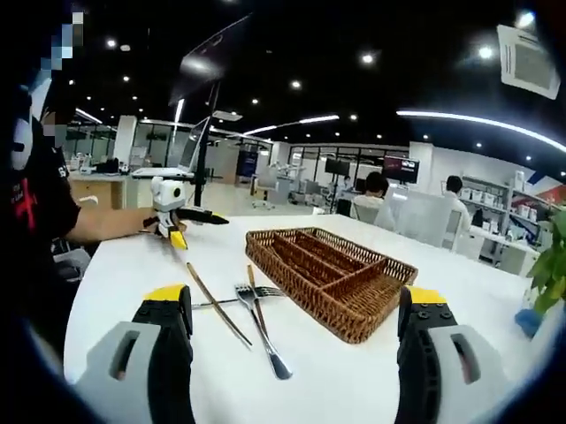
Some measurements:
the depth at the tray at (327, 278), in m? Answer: Close to 0.342 metres.
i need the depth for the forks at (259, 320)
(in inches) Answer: The camera is 9.2 inches from the forks at (259, 320).
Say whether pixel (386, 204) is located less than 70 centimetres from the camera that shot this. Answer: Nope
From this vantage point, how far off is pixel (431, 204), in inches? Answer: It's 32.6 inches away.
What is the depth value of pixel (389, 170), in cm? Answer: Somewhere near 264.1 centimetres.
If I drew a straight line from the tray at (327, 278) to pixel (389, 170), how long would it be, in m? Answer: Roughly 2.811 metres in a straight line.
